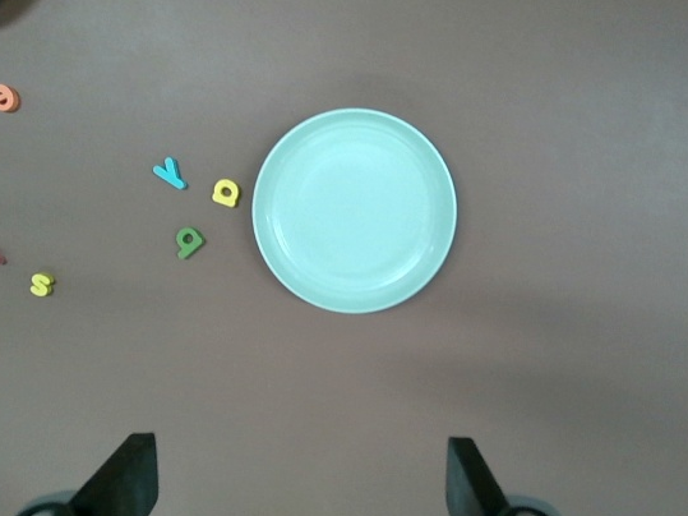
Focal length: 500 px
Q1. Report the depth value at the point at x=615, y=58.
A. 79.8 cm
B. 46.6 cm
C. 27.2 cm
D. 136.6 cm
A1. B. 46.6 cm

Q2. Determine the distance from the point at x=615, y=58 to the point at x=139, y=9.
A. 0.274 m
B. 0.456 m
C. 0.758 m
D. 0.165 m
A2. B. 0.456 m

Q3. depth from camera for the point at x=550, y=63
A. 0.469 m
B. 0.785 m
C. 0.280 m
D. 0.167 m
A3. A. 0.469 m

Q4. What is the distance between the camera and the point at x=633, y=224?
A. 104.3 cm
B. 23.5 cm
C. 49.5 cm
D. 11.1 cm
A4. C. 49.5 cm

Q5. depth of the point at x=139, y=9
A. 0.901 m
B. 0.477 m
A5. B. 0.477 m

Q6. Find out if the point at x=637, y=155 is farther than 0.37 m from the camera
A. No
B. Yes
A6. B. Yes

